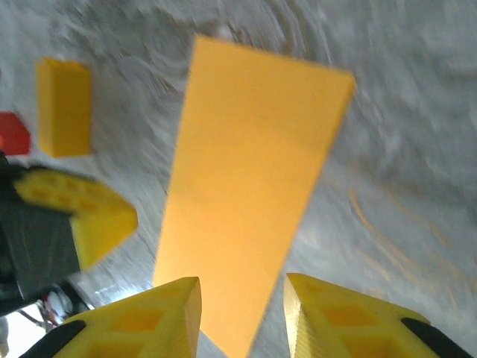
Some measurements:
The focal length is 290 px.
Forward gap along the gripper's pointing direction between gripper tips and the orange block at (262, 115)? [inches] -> Roughly 3.4 in.
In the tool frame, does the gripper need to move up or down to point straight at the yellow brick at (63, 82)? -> Up.
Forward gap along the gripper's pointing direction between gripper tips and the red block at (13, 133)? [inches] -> Roughly 10.6 in.
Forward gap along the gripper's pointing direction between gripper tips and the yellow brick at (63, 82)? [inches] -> Roughly 7.0 in.
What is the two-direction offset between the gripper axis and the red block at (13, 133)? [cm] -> 27.2 cm left; 2.7 cm down.
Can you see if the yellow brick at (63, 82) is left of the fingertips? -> Yes.
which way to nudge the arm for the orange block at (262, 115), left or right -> Right.
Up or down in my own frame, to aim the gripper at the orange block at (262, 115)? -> Up.
